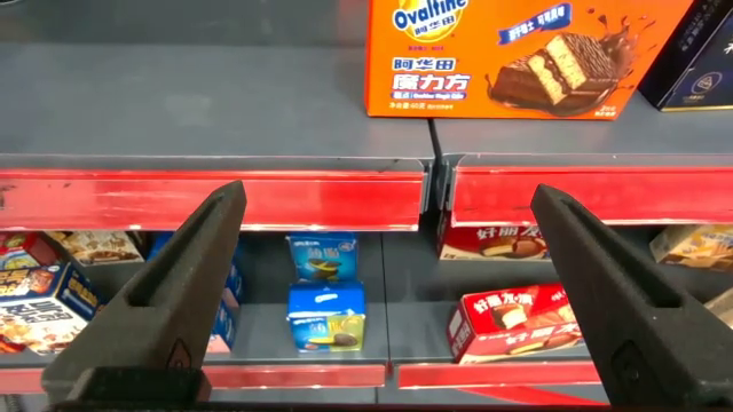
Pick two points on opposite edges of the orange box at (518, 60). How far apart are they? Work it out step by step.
True size ~ 17.9 cm
Opposite edges: (367, 60), (653, 60)
Size in pixels = 653 - 367 = 286 px
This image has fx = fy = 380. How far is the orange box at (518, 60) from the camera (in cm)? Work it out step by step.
Distance from the camera = focal length * true size / size in pixels = 380 * 17.9 / 286 = 23.8 cm
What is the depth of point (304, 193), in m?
0.243
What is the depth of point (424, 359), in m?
0.569
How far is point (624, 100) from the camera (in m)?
0.252
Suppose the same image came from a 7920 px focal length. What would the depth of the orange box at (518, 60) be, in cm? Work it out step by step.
Distance from the camera = focal length * true size / size in pixels = 7920 * 17.9 / 286 = 495.7 cm
